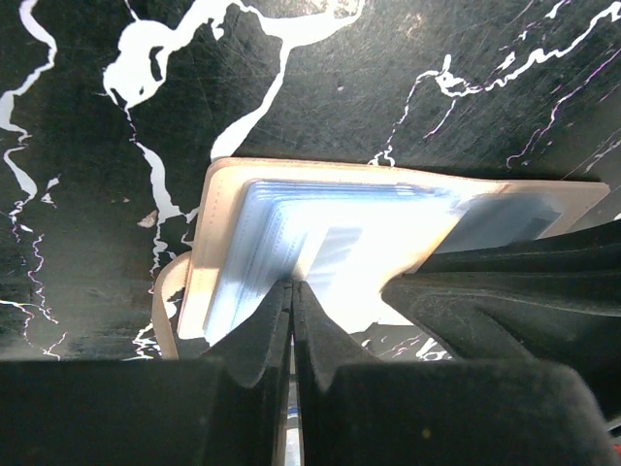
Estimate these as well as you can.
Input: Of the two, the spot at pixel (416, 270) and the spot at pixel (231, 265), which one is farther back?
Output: spot at pixel (416, 270)
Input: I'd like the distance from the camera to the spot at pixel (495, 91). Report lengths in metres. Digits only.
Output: 0.115
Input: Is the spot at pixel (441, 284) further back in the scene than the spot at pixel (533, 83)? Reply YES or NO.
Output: YES.
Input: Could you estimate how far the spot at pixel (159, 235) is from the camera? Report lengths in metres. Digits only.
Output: 0.128
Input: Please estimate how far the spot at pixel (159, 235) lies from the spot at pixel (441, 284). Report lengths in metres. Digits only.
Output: 0.099
